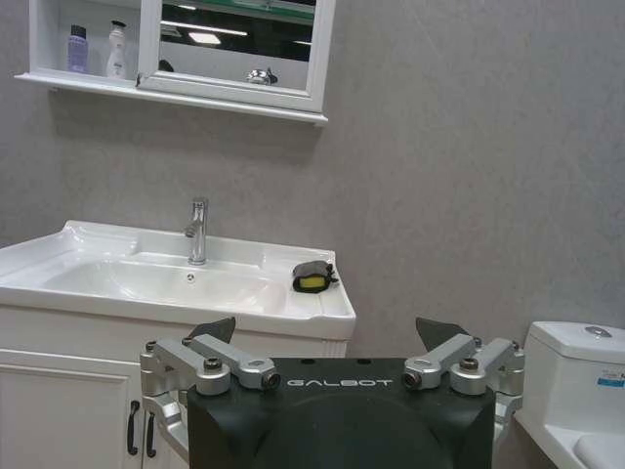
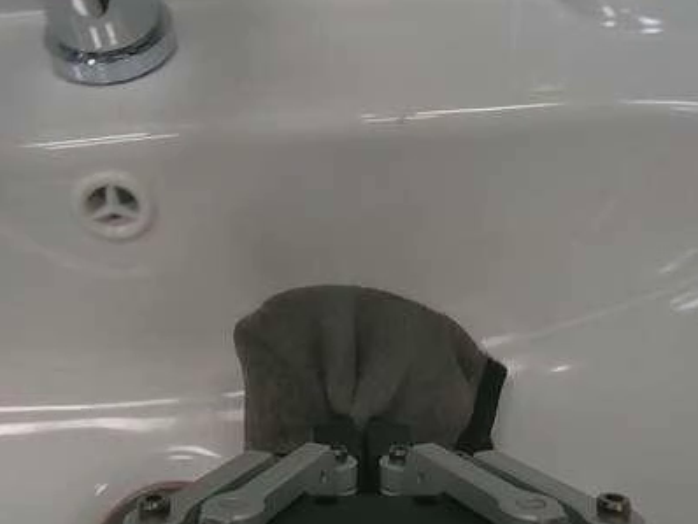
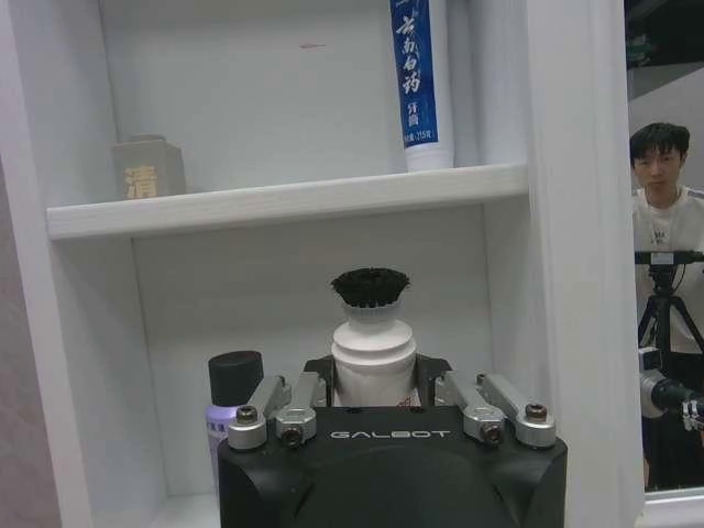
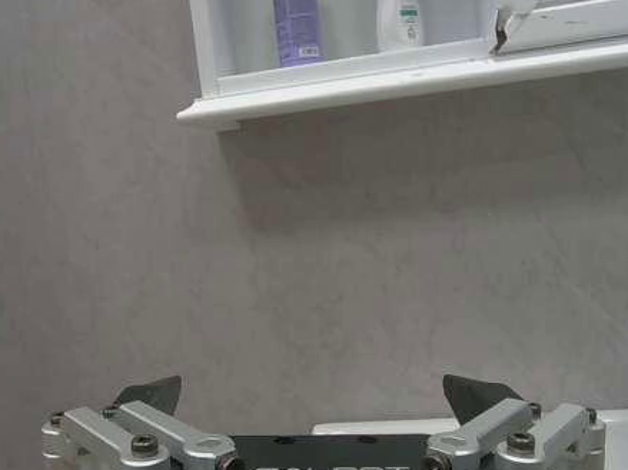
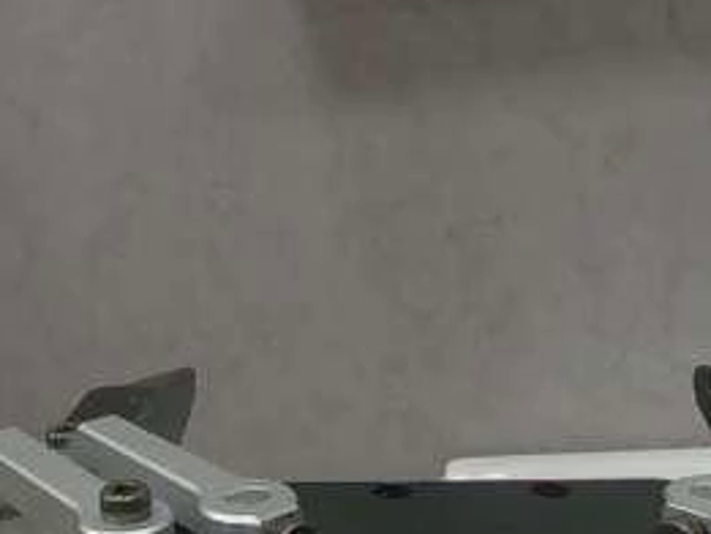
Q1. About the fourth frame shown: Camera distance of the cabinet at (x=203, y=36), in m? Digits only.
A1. 0.54

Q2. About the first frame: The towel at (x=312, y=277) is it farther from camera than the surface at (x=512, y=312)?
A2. no

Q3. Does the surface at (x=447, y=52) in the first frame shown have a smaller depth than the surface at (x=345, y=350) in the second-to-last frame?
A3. no

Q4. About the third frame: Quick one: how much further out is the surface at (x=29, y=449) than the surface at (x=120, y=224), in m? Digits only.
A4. 0.07

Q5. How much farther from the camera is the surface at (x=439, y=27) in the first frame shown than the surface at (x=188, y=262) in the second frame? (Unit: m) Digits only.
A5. 0.60

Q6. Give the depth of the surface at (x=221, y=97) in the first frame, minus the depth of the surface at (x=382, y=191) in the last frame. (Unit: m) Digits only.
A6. 0.14

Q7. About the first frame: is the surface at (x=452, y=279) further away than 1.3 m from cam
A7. no

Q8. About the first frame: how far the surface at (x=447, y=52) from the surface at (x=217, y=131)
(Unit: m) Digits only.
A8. 0.57

